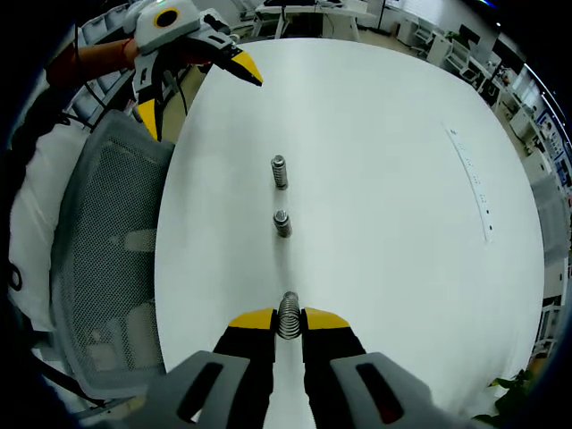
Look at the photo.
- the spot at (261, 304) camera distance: 20.4 cm
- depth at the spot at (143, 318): 19.8 cm
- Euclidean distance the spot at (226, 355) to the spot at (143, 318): 26.8 cm
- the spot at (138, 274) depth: 22.6 cm
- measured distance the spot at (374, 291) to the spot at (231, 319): 17.7 cm
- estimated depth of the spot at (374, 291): 20.1 cm
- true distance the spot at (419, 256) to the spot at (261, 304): 21.6 cm
